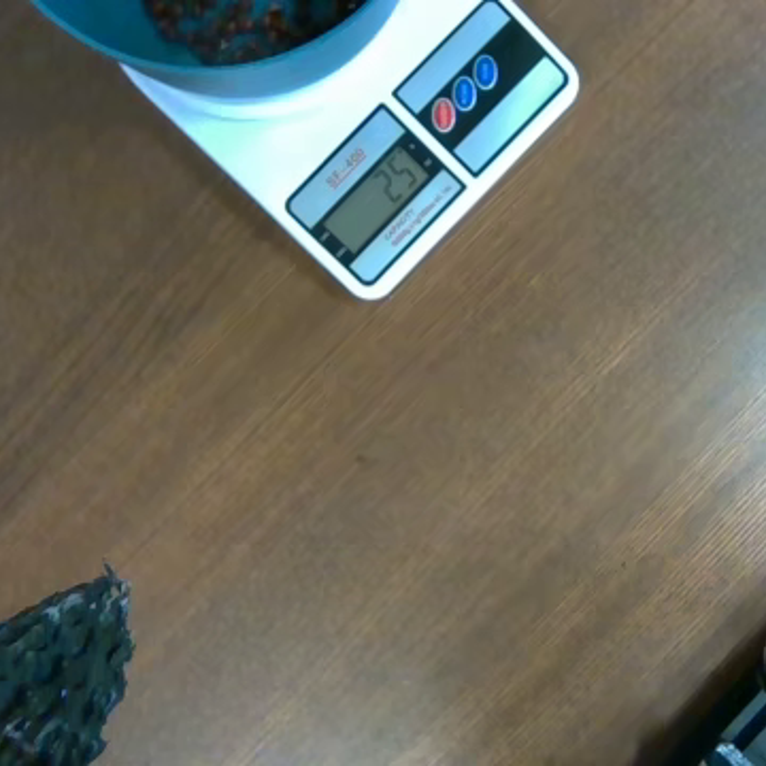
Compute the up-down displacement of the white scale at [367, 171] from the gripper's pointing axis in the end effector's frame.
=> You need 0.8 in up.
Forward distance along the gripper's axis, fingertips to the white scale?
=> 10.4 in or so.
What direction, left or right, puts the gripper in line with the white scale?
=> Easy: left.
